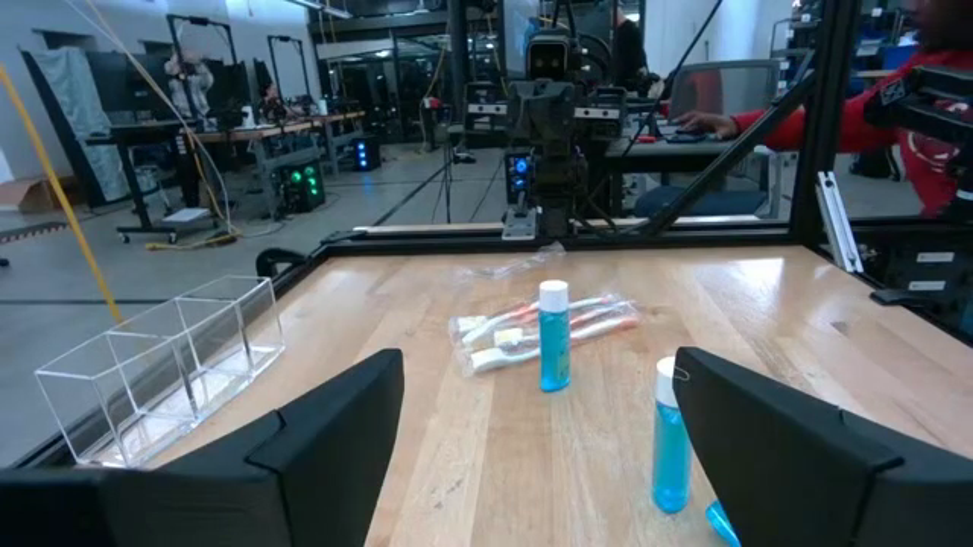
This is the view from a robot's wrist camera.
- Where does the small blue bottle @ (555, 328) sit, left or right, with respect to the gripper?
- Right.
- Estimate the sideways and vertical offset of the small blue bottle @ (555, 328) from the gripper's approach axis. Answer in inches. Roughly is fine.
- Right: 2 in; down: 4 in.
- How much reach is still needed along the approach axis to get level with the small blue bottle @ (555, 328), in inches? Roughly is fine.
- 10 in.
